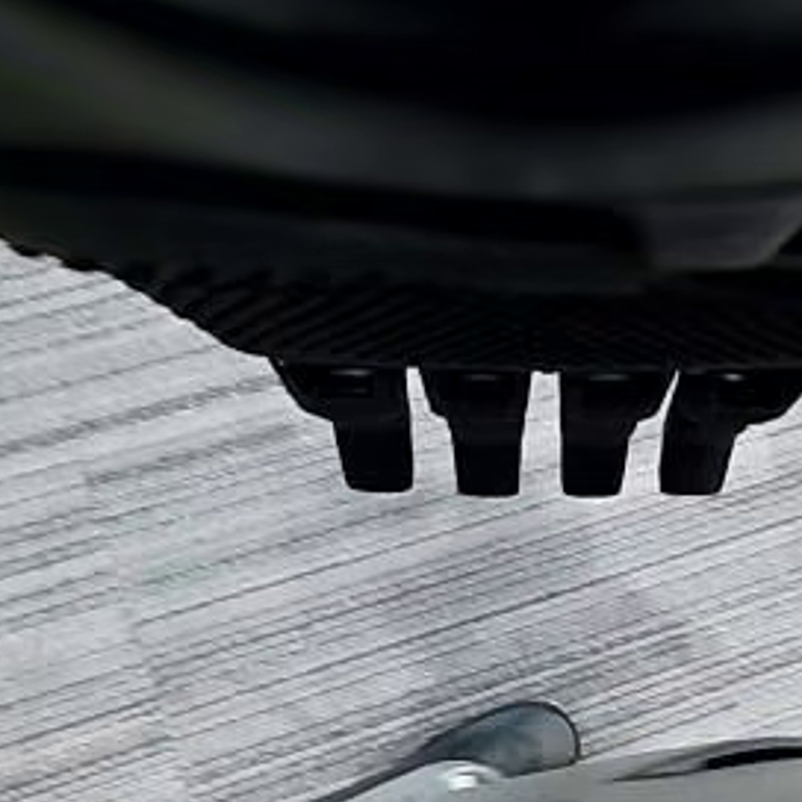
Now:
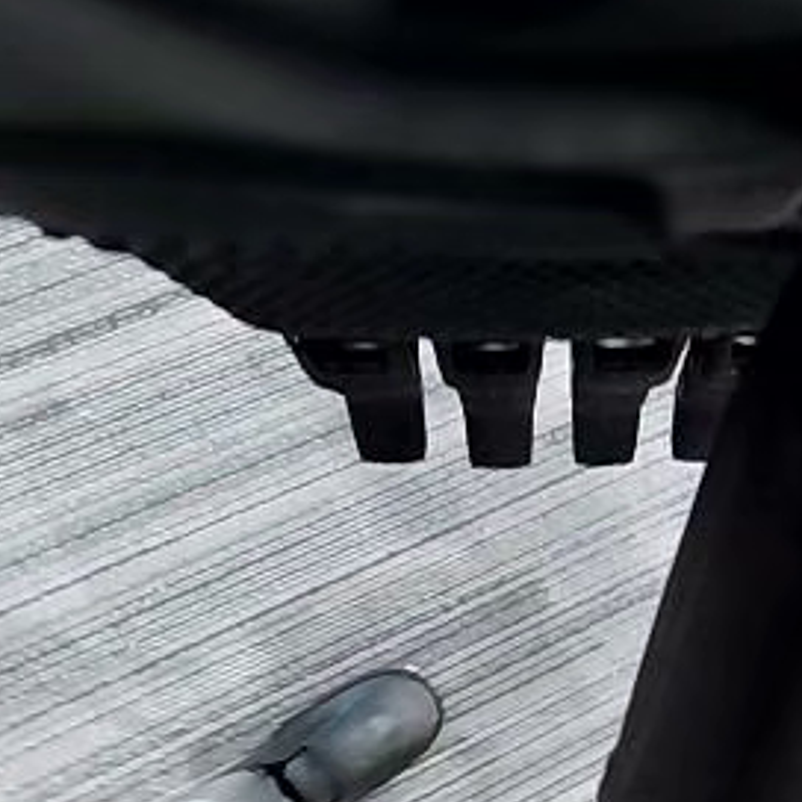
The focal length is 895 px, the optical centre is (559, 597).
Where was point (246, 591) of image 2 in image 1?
[418, 611]
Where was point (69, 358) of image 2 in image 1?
hidden
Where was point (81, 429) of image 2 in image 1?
[299, 451]
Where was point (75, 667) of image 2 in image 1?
[259, 661]
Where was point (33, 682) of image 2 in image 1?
[221, 669]
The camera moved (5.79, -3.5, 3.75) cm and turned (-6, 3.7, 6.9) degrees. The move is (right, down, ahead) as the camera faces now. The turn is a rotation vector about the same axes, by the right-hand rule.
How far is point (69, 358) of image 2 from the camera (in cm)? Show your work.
Match in image 1: hidden, so can't triangulate
Depth ~ 53.1 cm
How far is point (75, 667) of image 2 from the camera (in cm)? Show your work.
Match in image 1: (259, 661)
Lens distortion: small
Without the rotation = (259, 661) rotated by (6, -3.7, -6.9) degrees = (199, 608)
Shift in x = 199 - 75 = 124 px
Pixels from centre = 199 - 559 = -360 px
Depth = (focal length * move right - pixels from centre * move ahead) / shift = (895 * 5.79 - (-360) * 3.75) / 124 = (5182.05 - (-1350)) / 124 = 6532.05 / 124 = 52.7 cm
